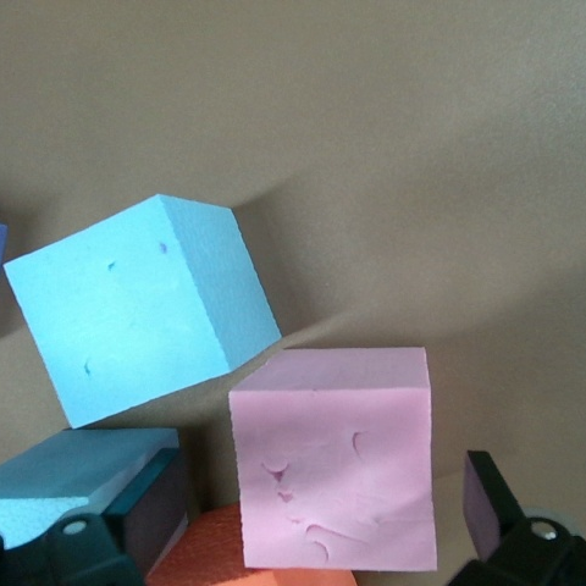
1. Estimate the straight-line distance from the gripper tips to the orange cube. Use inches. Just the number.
2.3
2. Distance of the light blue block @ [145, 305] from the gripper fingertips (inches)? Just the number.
3.3
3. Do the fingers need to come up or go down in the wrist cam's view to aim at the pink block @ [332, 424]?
up
